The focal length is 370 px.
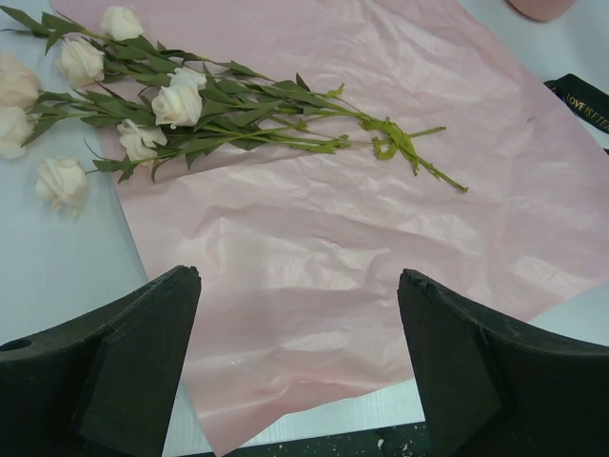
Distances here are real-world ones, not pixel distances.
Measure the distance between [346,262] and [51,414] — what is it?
31.8 cm

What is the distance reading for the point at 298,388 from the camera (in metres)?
0.32

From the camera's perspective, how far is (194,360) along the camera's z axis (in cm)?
30.4

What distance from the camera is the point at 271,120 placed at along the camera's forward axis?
40.6cm

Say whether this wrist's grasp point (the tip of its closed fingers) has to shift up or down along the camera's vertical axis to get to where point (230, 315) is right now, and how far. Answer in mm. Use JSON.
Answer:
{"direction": "down", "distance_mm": 56}

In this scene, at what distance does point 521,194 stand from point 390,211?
0.18 m

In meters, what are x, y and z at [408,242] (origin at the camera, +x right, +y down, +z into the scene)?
(0.110, 0.013, 0.400)

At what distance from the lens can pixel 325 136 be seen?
16.60 inches

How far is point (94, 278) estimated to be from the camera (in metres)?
0.32

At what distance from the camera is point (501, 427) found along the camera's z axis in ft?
0.24

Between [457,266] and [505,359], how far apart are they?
1.177 feet

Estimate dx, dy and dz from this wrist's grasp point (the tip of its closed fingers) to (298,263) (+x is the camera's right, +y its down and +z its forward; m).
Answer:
(-0.003, 0.013, 0.207)

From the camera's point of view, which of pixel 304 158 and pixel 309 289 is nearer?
pixel 309 289

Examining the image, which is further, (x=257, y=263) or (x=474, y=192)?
(x=474, y=192)

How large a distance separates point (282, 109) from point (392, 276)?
208 mm

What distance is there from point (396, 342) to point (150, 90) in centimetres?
34.0

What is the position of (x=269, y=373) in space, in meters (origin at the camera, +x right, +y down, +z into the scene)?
(-0.030, 0.119, 0.311)

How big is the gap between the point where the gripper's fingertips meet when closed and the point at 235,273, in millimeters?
200

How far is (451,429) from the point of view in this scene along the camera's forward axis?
0.10 meters

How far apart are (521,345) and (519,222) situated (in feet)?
1.41

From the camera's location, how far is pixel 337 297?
352 mm

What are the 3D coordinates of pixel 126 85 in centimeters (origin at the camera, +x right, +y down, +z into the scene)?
(-18.1, -14.6, 37.2)

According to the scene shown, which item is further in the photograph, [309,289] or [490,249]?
[490,249]

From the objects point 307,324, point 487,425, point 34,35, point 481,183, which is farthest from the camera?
point 481,183

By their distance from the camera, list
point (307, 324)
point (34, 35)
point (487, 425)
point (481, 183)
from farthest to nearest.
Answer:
point (481, 183), point (34, 35), point (307, 324), point (487, 425)

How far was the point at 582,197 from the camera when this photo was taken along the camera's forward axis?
450 millimetres

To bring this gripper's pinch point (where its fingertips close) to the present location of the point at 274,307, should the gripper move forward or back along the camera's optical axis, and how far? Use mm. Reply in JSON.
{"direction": "forward", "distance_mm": 187}
